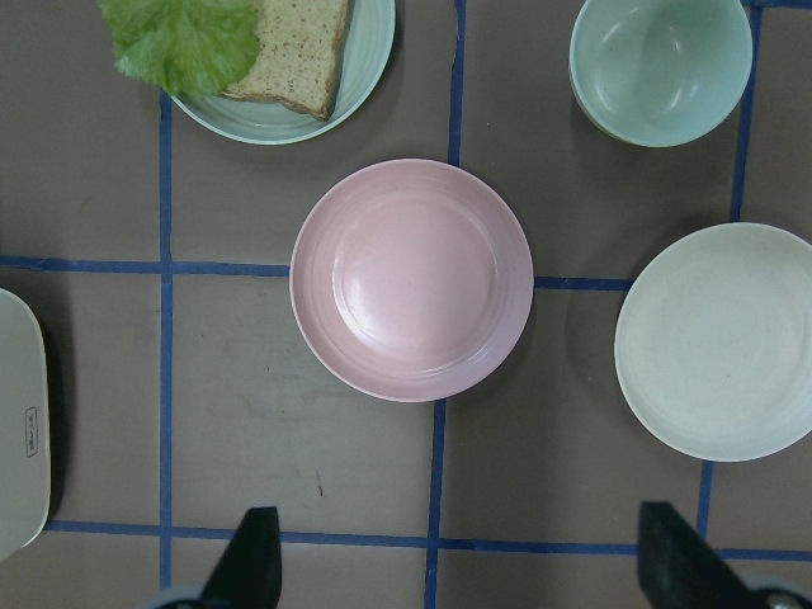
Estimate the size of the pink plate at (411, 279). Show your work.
True size ~ 20.2 cm
Opposite edges: (326, 366), (498, 194)
Size in pixels = sqrt((498 - 326)**2 + (366 - 194)**2) = 243 px
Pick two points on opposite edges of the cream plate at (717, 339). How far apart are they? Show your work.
True size ~ 19.7 cm
Opposite edges: (713, 226), (713, 461)
Size in pixels = 461 - 226 = 235 px
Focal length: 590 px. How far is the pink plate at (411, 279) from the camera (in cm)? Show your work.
Distance from the camera = focal length * true size / size in pixels = 590 * 20.2 / 243 = 49.0 cm
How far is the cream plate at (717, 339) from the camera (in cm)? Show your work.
Distance from the camera = focal length * true size / size in pixels = 590 * 19.7 / 235 = 49.5 cm
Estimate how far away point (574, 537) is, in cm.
52.8
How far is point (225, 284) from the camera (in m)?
0.506
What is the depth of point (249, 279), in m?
0.506
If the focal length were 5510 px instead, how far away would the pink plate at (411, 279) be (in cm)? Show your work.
Distance from the camera = focal length * true size / size in pixels = 5510 * 20.2 / 243 = 458.0 cm
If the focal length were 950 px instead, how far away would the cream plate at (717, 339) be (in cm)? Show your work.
Distance from the camera = focal length * true size / size in pixels = 950 * 19.7 / 235 = 79.6 cm
